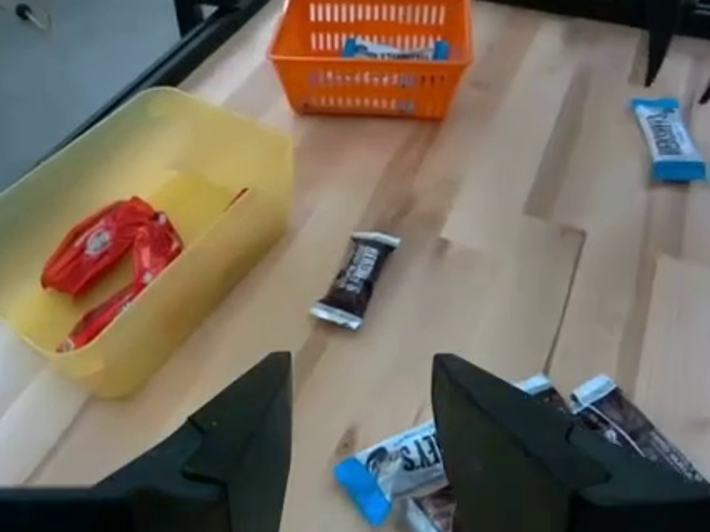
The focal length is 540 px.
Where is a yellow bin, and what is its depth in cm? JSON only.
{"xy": [174, 152], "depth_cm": 39.8}
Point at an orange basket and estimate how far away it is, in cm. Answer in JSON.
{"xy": [404, 19], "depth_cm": 46.6}
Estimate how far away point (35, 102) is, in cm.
197.4
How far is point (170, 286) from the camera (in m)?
0.278
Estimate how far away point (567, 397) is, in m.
0.287
